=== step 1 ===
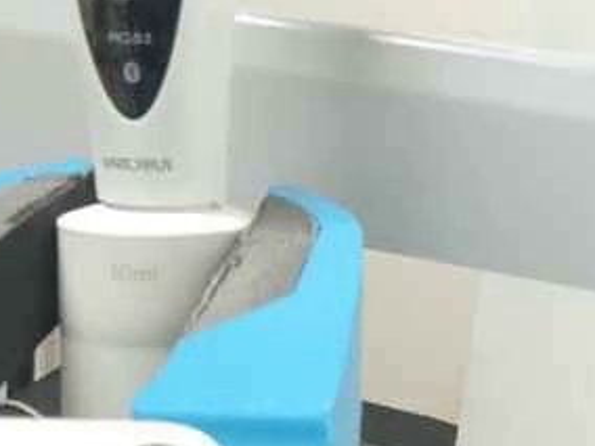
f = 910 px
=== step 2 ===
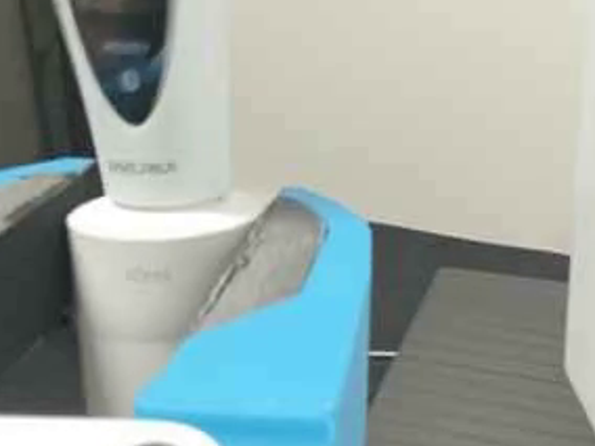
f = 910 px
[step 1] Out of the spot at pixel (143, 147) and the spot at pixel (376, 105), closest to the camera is the spot at pixel (143, 147).
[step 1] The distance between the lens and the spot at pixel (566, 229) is 8.0 inches.
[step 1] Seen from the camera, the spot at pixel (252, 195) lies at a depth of 8.9 inches.
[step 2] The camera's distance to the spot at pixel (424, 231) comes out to 40.8 inches.
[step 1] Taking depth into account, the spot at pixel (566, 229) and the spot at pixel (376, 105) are 2.1 inches apart.
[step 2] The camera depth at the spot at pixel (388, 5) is 37.7 inches.
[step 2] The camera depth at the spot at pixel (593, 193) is 17.9 inches.
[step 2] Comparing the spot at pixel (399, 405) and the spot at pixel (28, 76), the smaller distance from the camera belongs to the spot at pixel (399, 405).
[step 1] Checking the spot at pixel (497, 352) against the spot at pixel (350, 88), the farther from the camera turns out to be the spot at pixel (497, 352).
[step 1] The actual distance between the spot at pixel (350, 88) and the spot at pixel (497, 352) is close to 11.8 inches.
